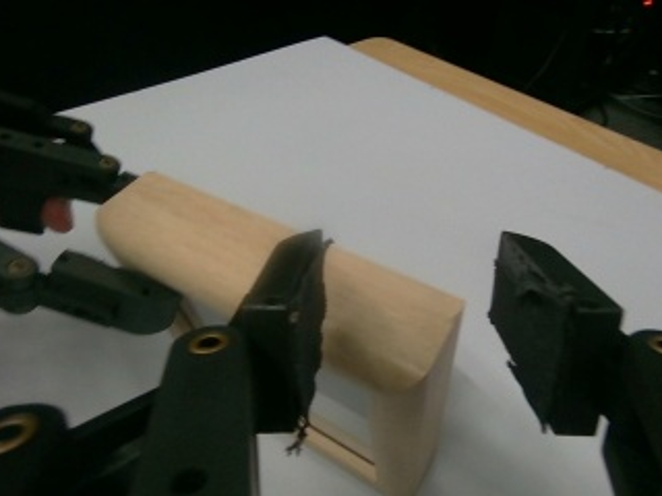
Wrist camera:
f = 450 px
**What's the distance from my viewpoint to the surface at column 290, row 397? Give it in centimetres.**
Around 7.4 cm.

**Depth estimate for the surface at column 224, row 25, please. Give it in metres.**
0.995 m from the camera.

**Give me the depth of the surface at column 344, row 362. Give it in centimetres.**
Around 12.4 cm.

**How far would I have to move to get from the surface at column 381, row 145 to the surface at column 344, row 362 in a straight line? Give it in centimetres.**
Straight line: 30.1 cm.

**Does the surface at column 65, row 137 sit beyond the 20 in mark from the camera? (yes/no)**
No

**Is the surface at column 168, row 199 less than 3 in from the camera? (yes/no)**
No

